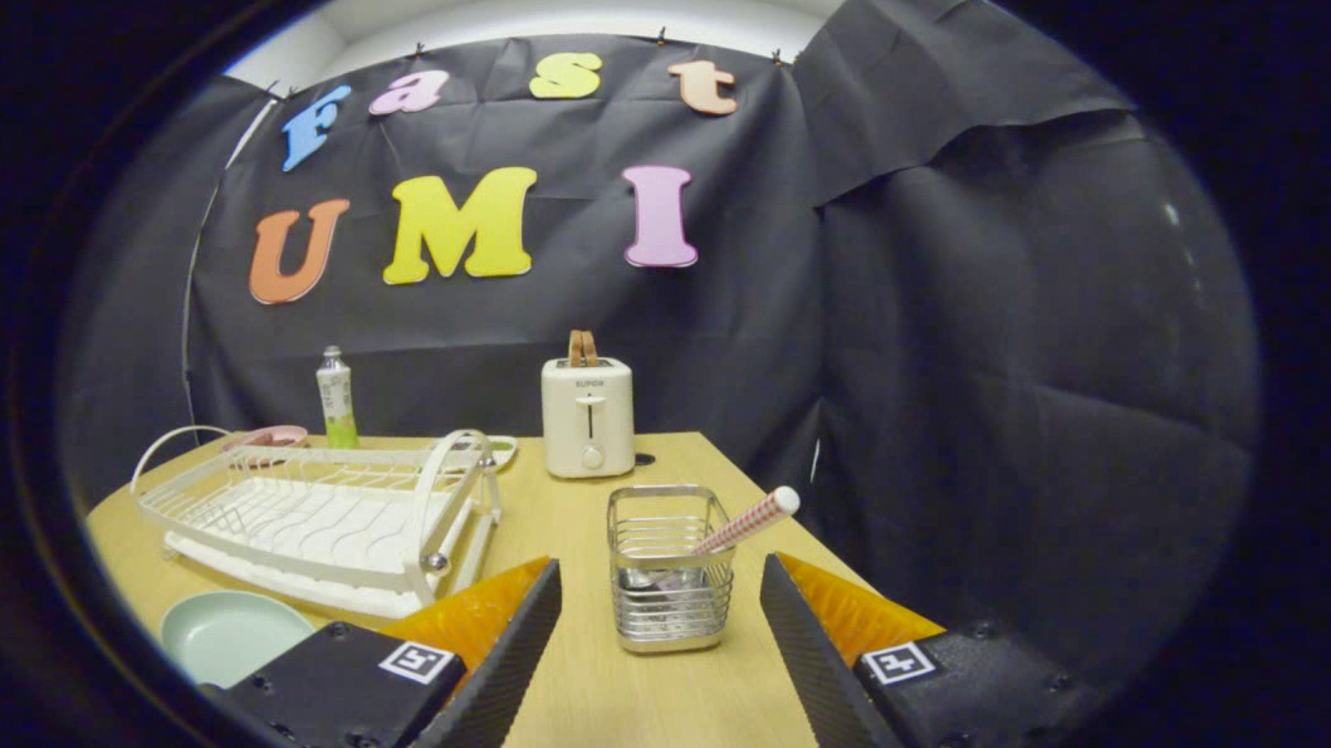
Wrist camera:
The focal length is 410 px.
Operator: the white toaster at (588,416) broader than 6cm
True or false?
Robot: true
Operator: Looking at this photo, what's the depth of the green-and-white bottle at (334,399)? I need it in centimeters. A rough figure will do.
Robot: 51cm
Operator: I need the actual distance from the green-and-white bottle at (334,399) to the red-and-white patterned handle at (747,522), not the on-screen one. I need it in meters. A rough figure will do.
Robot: 0.68m
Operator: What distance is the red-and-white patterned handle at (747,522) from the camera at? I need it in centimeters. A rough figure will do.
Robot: 19cm
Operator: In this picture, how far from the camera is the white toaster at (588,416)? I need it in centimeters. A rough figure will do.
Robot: 52cm
